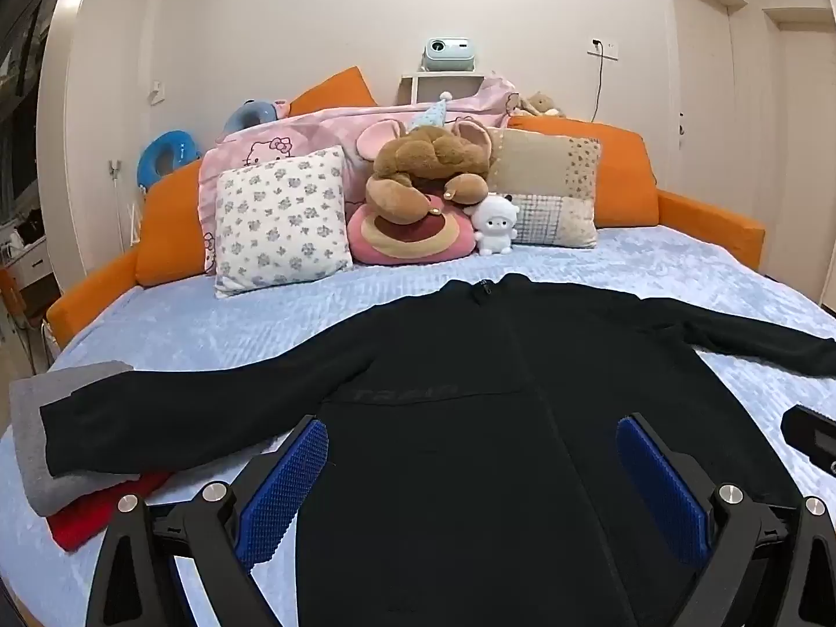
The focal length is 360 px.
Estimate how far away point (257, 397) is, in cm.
39.3
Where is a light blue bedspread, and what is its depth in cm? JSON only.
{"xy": [169, 328], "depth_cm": 63.8}
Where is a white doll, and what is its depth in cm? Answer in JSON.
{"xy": [494, 215], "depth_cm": 94.4}
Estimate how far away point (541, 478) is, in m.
0.319
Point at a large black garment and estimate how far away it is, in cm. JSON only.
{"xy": [475, 524], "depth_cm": 28.1}
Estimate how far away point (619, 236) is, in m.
1.127
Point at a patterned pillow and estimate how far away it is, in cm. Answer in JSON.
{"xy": [278, 212], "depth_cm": 81.2}
